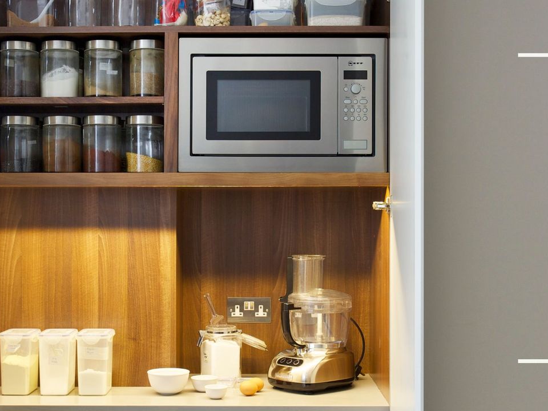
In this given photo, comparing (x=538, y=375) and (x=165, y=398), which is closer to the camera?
(x=165, y=398)

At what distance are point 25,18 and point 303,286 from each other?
1.15 m

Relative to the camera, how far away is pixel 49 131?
1652 millimetres

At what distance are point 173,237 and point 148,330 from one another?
294mm

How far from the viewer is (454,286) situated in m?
1.83

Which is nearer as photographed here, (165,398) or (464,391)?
(165,398)

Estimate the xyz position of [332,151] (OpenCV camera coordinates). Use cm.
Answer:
(16, -15, 165)

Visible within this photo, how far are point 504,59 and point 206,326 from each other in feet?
4.10

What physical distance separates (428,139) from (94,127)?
1022mm

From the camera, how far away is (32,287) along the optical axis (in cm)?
179

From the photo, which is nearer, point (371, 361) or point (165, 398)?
point (165, 398)

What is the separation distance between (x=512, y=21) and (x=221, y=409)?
1411 millimetres

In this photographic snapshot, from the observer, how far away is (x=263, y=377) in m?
1.88

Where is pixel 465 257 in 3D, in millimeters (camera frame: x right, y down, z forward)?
(581, 159, 1795)

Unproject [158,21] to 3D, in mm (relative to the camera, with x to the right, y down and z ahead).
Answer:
(-336, -538, 1691)

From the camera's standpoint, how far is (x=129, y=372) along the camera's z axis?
1761 millimetres

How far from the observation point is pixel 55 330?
1.71 m

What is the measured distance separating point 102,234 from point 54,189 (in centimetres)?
21

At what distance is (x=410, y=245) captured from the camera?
1.34m

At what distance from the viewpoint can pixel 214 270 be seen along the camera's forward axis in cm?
193

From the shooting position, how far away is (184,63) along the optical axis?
64.4 inches
